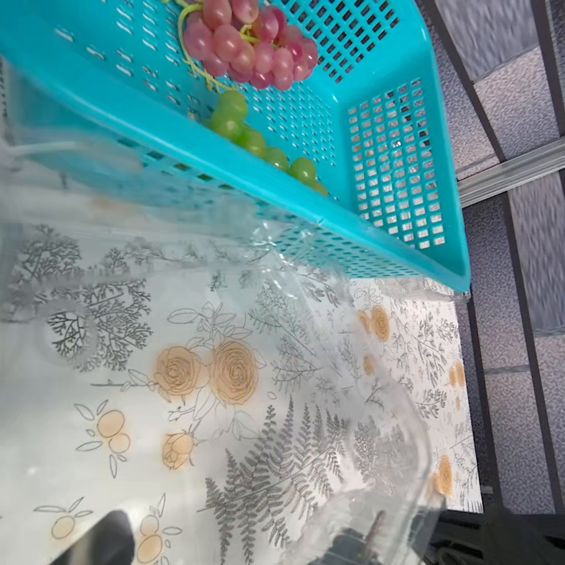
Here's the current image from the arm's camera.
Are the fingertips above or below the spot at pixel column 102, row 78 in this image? Below.
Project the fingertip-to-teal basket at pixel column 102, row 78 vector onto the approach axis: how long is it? 4.2 centimetres.
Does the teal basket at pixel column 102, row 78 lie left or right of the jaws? Left.
